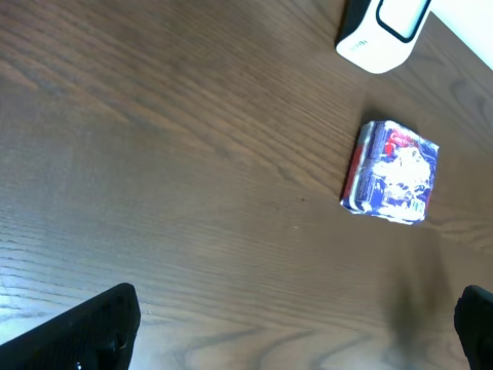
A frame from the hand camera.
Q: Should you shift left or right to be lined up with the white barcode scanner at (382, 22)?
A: right
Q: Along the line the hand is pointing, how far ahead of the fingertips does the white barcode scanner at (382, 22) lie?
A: approximately 0.375 m
